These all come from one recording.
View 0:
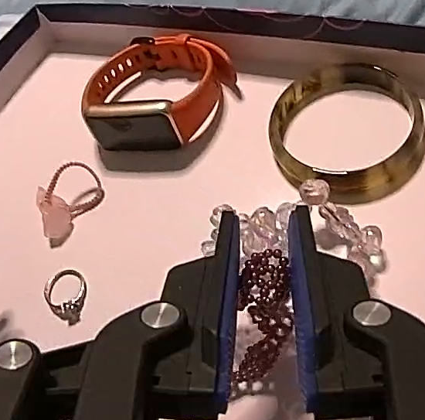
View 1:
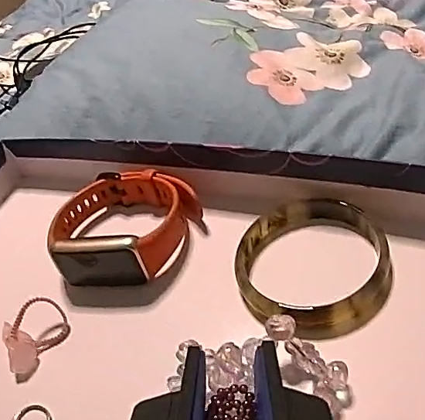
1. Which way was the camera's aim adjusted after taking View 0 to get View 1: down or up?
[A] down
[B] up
B
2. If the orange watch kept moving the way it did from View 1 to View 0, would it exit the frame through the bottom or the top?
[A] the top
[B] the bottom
A
